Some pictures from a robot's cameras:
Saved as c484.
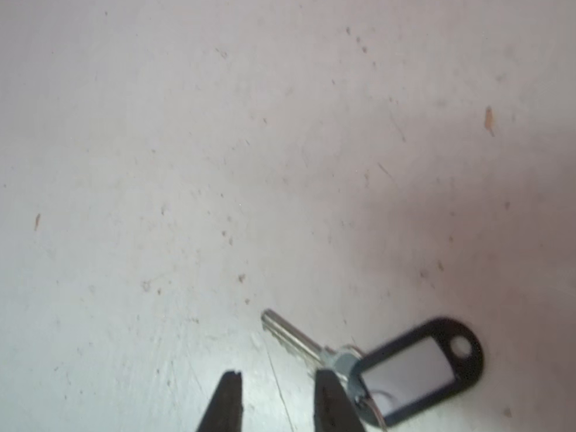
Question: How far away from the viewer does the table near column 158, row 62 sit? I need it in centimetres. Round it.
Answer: 20

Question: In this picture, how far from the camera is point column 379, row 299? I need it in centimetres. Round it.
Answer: 15

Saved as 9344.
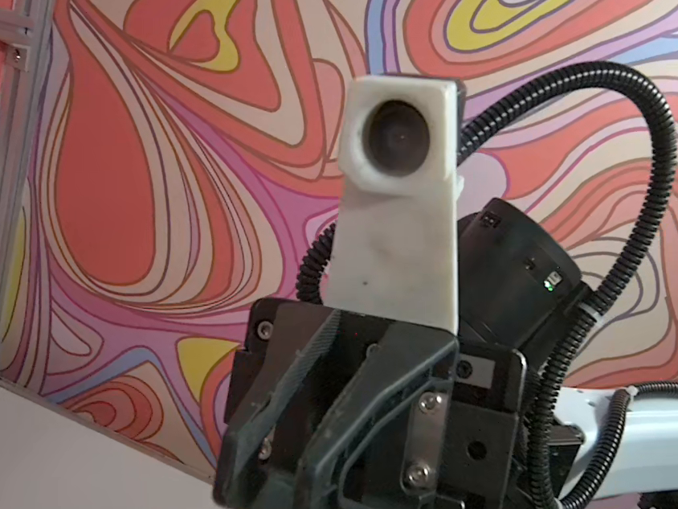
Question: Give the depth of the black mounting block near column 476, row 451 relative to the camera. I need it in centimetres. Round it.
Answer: 19

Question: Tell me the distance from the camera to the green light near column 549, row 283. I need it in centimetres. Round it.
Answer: 26

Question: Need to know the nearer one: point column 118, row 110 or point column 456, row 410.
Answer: point column 456, row 410

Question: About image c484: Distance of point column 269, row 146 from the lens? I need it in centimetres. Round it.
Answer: 17

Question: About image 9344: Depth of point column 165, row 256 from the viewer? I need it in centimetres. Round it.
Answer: 75

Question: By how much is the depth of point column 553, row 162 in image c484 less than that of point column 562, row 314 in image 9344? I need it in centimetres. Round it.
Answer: 13

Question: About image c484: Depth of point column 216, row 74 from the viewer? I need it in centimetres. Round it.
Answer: 19

